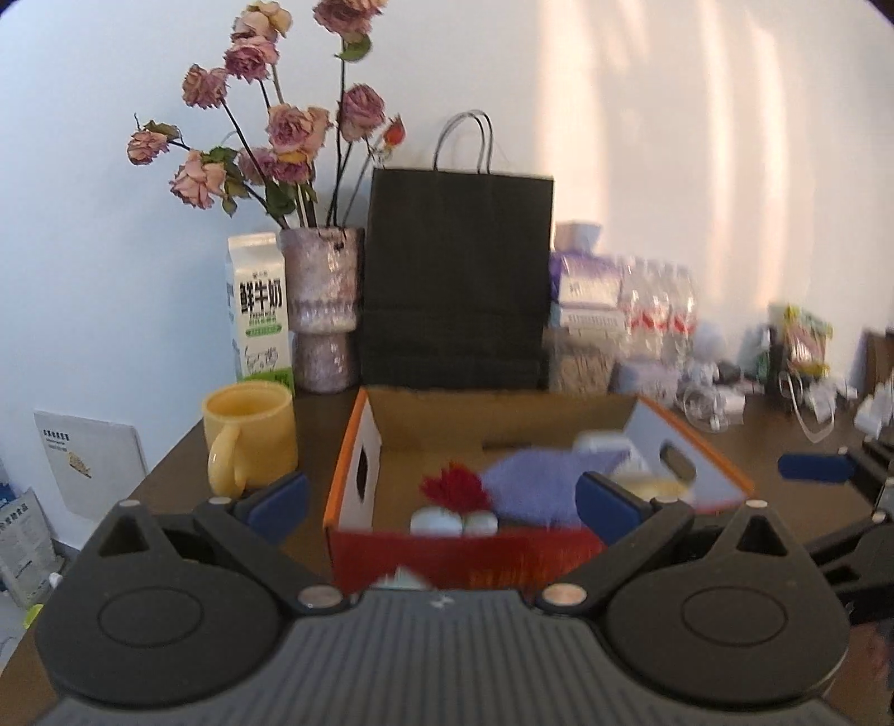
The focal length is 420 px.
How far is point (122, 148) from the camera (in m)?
0.55
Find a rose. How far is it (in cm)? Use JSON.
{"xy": [196, 180], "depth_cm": 38.9}
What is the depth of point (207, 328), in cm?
68.4
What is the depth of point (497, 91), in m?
0.57
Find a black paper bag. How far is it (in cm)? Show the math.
Pixel: (457, 246)
Opposite edges: (366, 244), (548, 256)
Size in pixels = √((548 - 366)² + (256 - 244)²) = 182 px
Physical size ≈ 25.0 cm
Distance from the camera = focal length × physical size / size in pixels = 420 × 25.0 / 182 = 57.7 cm
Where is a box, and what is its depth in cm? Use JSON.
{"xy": [402, 434], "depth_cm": 45.9}
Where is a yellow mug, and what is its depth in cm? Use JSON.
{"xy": [256, 444], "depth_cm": 35.5}
